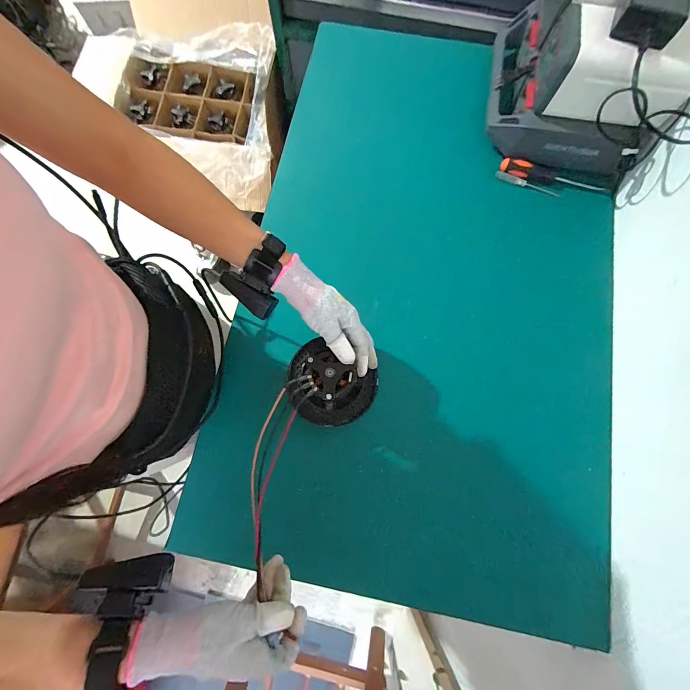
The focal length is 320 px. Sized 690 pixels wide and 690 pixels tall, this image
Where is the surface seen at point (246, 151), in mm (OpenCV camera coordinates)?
(-304, -600, 1004)

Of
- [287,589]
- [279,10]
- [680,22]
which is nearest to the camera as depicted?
[287,589]

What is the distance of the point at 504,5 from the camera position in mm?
642

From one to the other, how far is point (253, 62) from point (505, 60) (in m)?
0.830

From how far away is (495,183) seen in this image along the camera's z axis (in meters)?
0.599

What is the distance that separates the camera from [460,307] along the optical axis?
0.730m

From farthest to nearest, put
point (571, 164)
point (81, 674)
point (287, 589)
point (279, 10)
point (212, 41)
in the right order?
point (212, 41) > point (279, 10) > point (571, 164) > point (287, 589) > point (81, 674)

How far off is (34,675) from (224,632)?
13.3 centimetres

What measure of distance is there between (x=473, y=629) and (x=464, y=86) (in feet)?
4.237

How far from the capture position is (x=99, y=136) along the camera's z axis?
0.856 feet

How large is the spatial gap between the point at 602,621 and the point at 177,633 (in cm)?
52.9

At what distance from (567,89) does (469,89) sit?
192 mm

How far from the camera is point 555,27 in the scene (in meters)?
0.506

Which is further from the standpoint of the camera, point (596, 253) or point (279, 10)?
point (279, 10)

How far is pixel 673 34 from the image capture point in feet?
1.370

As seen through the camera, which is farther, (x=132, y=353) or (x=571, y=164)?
(x=571, y=164)

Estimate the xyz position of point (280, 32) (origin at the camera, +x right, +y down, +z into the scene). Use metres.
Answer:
(-0.152, -0.740, 0.767)

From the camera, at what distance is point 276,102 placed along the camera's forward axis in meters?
0.923

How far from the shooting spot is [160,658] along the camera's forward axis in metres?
0.267

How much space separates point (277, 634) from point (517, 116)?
2.532ft

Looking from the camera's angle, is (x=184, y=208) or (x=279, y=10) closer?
(x=184, y=208)

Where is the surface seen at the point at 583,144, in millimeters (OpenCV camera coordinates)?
(382, -322, 520)

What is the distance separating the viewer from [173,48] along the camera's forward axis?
3.427ft
